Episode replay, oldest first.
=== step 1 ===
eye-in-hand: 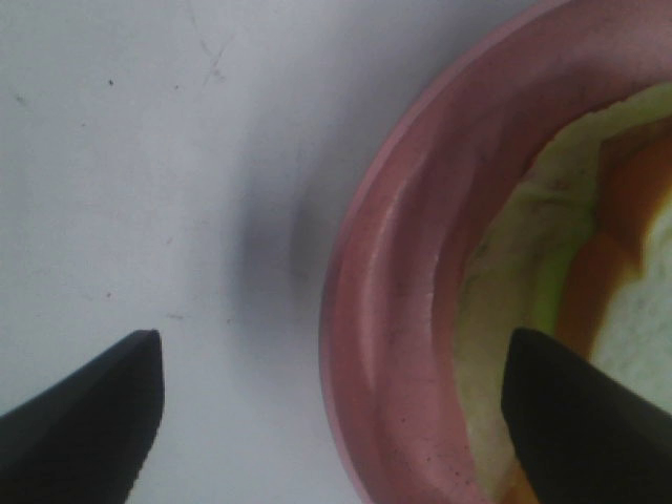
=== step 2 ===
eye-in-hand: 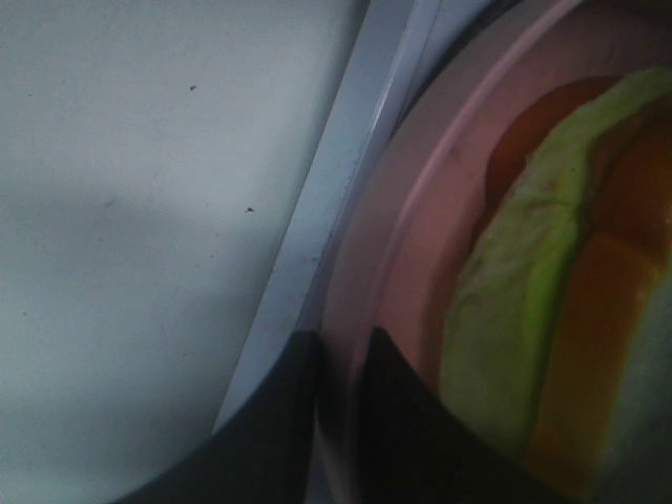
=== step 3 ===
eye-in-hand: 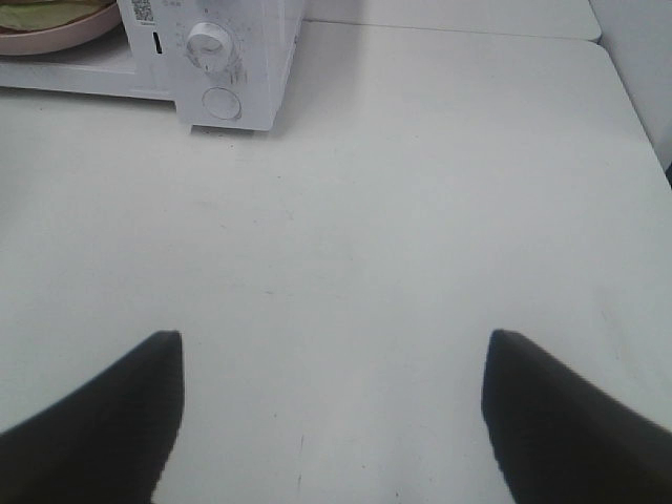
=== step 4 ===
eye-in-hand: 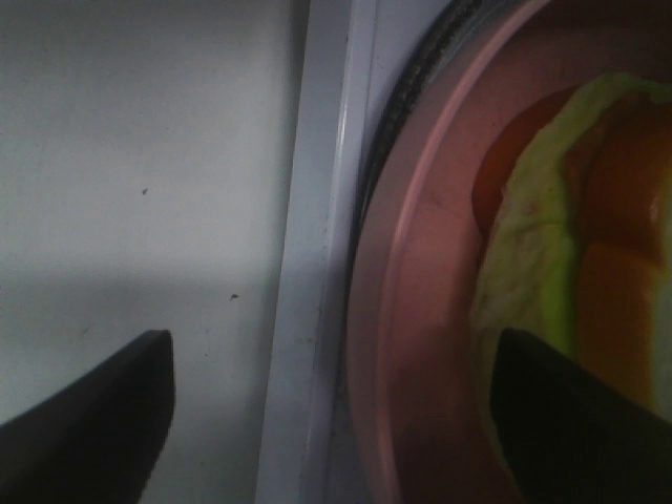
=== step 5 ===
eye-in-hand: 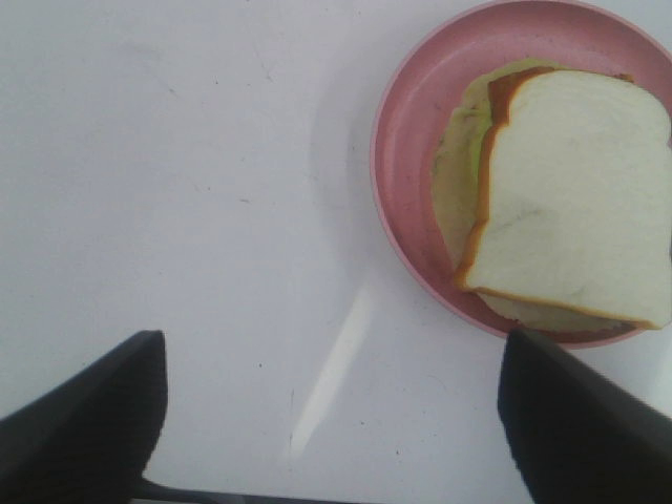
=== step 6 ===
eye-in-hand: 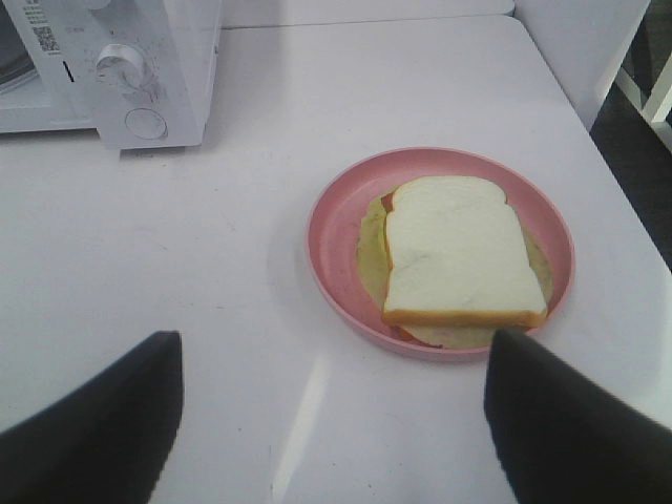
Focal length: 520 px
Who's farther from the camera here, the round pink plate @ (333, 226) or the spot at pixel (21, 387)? round pink plate @ (333, 226)
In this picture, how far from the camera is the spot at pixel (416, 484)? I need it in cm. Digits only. 33.0
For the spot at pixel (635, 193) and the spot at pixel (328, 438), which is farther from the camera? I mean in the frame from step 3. spot at pixel (635, 193)
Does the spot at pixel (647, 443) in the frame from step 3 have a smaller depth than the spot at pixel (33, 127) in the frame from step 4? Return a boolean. True
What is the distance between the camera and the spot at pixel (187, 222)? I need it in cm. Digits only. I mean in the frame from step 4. 17.4
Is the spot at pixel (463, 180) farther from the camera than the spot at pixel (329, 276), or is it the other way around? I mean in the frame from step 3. spot at pixel (463, 180)
